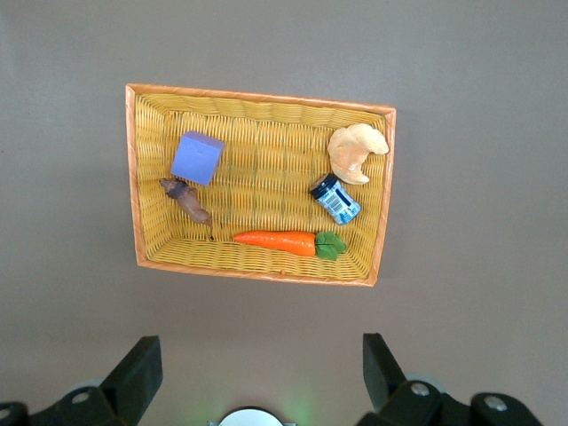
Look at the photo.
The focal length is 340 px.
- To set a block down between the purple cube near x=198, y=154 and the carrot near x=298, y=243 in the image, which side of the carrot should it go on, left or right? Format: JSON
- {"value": "left"}
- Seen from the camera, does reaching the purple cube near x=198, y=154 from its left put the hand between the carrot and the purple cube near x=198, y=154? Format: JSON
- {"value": "no"}
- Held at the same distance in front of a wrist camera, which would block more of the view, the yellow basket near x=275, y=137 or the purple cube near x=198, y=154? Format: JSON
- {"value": "the yellow basket"}
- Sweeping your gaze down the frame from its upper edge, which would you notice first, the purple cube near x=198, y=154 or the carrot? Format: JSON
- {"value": "the purple cube"}
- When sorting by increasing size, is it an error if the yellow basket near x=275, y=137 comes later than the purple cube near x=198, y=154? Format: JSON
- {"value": "no"}
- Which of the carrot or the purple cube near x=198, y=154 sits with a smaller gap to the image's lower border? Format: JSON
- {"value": "the carrot"}
